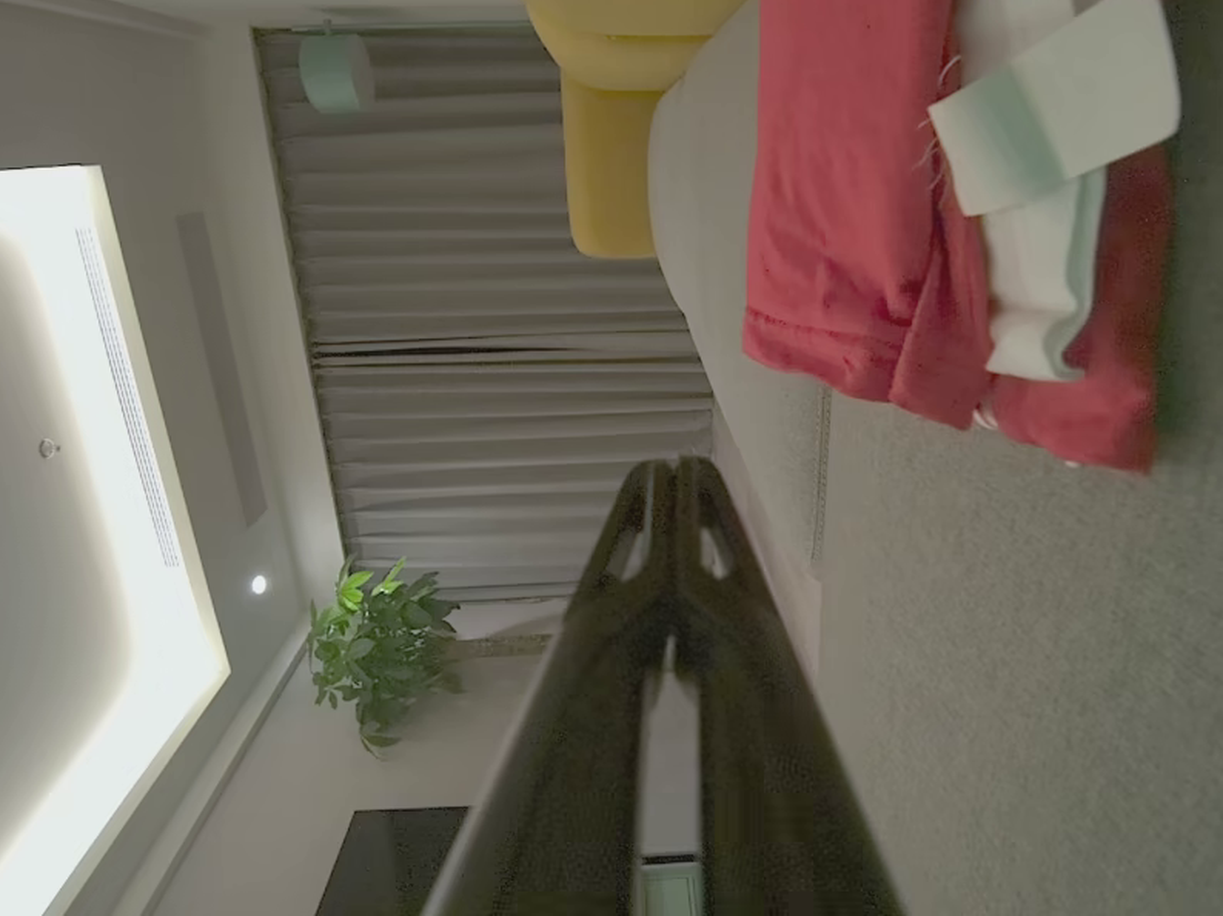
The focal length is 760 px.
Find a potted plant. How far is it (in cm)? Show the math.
Location: (381, 633)
Edges: (317, 701), (443, 599)
Apparent size = sqrt((443 - 317)^2 + (701 - 599)^2) = 162 px
True size ≈ 76.1 cm
Depth = focal length * true size / apparent size = 760 * 76.1 / 162 = 357.0 cm
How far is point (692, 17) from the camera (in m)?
1.196
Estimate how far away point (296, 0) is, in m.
2.666
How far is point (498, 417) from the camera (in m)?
3.945
